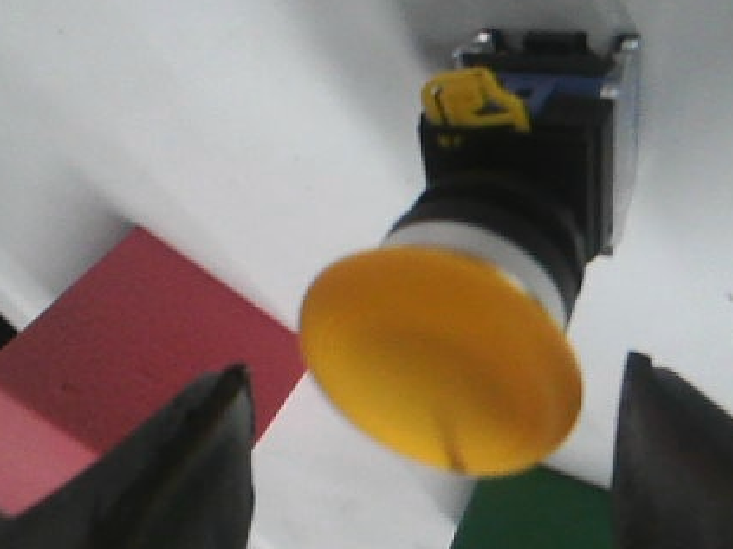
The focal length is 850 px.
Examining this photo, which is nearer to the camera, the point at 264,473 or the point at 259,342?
the point at 259,342

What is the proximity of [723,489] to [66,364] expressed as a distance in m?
0.153

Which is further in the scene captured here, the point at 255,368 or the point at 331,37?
the point at 255,368

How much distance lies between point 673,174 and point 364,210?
71mm

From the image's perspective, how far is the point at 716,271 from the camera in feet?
0.535

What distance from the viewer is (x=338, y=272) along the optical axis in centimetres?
9.8

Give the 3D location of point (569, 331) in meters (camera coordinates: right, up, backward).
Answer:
(0.046, -0.013, -0.191)

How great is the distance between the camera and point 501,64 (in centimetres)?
13.6

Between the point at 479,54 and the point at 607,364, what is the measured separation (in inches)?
3.35

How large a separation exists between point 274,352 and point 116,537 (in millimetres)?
145

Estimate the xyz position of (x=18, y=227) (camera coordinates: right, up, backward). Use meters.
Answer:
(-0.102, 0.014, -0.259)

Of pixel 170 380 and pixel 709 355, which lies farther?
pixel 170 380

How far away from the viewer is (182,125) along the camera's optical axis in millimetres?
203

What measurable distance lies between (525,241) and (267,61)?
0.310ft

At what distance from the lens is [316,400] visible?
0.252 m

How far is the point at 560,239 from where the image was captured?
110 millimetres

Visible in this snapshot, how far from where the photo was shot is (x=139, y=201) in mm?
228

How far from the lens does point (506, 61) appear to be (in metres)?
0.136

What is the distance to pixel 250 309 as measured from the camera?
0.229 meters

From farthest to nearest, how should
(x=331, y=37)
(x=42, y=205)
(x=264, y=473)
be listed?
1. (x=264, y=473)
2. (x=42, y=205)
3. (x=331, y=37)

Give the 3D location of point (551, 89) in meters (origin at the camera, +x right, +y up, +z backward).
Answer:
(0.028, 0.028, -0.125)

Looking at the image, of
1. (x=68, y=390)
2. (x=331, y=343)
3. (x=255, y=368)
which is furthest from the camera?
(x=255, y=368)

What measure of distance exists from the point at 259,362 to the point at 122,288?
0.126 ft
